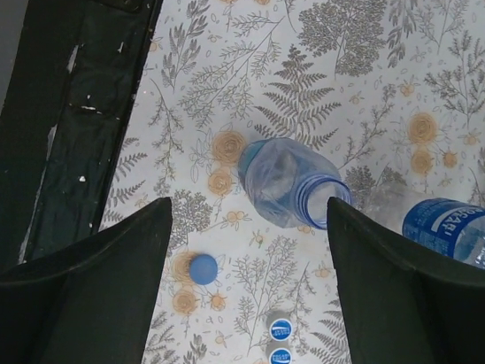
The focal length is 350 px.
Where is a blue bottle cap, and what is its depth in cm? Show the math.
Location: (281, 327)
Edges: (269, 329), (291, 329)
Size in the image = 291 − 269 = 22 px
Real size ≈ 2.7 cm
Distance = focal length × real size ÷ size in the image = 350 × 2.7 ÷ 22 = 43.0 cm
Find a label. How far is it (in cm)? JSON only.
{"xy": [434, 222], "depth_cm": 28.8}
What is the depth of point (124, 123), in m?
0.383
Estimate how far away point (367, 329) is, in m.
0.096
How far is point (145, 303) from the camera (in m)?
0.114
